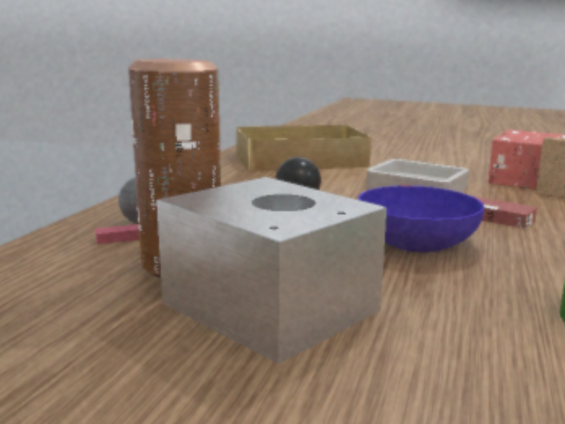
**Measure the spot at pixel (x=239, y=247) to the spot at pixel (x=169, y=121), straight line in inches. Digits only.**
4.1

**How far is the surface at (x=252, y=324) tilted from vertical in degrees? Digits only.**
0

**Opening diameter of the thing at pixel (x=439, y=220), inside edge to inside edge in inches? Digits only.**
3.6

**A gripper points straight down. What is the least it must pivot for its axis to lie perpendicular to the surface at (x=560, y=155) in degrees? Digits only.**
90

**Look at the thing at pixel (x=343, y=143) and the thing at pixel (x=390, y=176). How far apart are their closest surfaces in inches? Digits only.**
1.9

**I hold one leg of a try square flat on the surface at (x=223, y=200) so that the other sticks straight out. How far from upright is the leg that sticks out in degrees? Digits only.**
0

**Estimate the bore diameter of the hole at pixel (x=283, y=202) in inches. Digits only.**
1.4

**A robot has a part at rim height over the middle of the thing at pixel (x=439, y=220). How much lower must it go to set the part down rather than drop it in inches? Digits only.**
1.1

